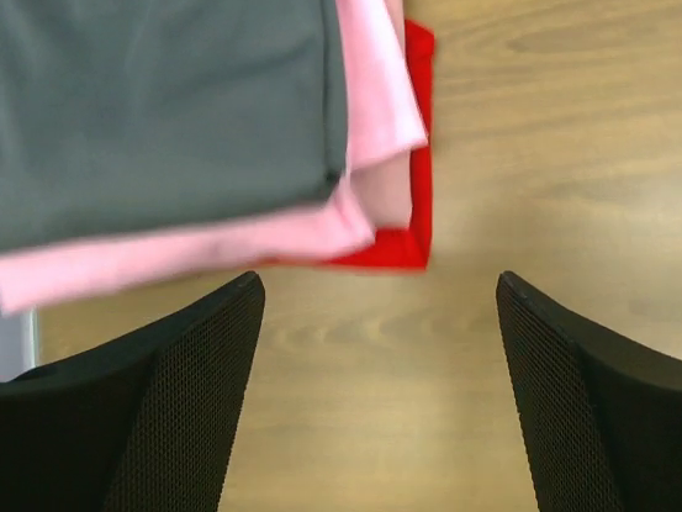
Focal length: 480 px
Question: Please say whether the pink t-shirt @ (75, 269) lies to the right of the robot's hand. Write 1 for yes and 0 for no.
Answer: 0

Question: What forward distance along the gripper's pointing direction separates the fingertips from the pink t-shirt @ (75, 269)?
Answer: approx. 3.0 inches

